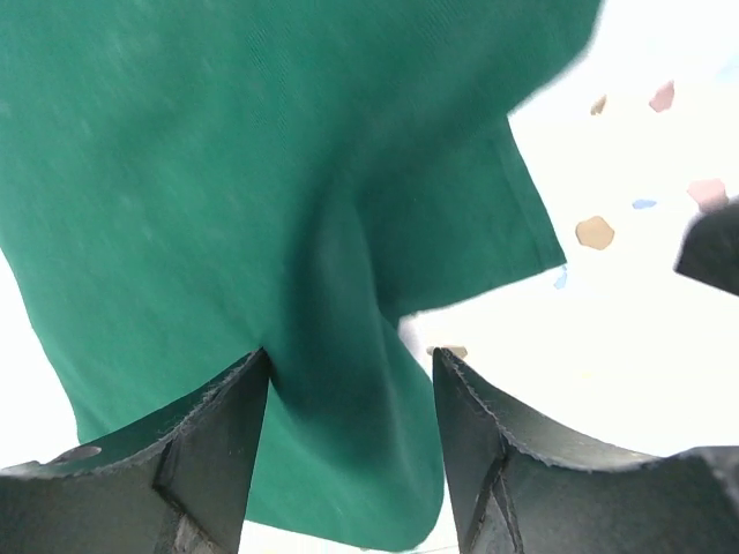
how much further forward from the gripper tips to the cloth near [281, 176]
41 mm
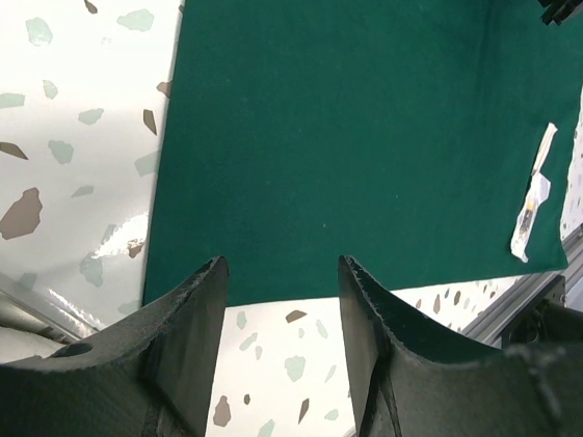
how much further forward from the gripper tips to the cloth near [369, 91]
169 mm
